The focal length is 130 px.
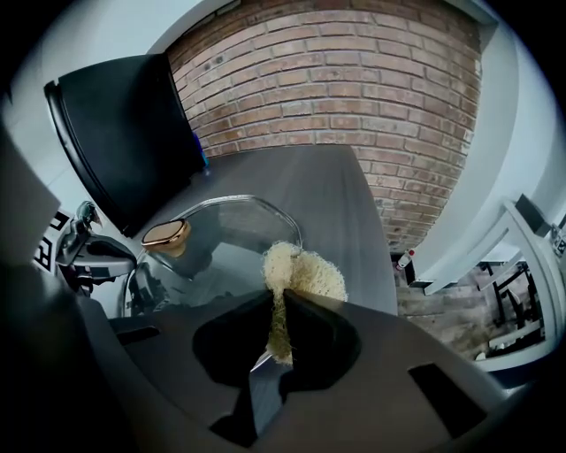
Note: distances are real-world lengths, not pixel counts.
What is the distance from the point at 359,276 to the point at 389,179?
58.8 cm

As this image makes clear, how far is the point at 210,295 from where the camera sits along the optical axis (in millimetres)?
132

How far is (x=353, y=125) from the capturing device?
39.5 centimetres

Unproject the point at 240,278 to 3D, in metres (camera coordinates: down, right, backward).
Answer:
(0.064, -0.048, -0.144)

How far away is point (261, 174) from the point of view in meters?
0.343

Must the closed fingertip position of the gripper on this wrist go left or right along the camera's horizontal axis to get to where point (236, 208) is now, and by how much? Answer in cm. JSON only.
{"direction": "left", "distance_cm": 8.0}

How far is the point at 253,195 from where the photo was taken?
272 mm

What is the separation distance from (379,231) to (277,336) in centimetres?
17.5

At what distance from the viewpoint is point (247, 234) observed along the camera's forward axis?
192mm

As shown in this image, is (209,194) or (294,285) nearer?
(294,285)

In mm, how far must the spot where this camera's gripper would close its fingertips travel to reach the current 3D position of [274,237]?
80

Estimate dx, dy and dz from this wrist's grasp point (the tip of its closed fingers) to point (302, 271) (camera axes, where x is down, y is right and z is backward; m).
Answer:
(-0.012, 0.024, -0.004)

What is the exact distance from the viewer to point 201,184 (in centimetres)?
38.8

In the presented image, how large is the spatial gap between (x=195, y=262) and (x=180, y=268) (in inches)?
1.04

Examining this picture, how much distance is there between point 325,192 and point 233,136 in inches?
22.69

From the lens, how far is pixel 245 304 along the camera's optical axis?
0.074m

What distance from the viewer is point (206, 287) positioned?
140 millimetres

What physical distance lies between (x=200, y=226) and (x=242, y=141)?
20.53 inches

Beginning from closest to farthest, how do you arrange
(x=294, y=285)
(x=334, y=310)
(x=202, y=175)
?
(x=334, y=310) → (x=294, y=285) → (x=202, y=175)

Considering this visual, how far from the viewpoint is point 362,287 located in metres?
0.114

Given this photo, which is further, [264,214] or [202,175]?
[202,175]

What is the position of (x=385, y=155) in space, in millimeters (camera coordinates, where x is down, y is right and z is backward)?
(-276, 416, -424)

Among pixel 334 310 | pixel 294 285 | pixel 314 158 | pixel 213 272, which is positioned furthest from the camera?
pixel 314 158

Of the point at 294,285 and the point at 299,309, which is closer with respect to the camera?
the point at 299,309

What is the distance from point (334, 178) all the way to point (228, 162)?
1.444 feet

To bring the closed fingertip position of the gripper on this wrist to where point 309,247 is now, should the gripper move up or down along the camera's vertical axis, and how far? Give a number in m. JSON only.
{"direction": "up", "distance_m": 0.024}

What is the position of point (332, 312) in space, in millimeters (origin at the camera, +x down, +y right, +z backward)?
(50, 28, -64)
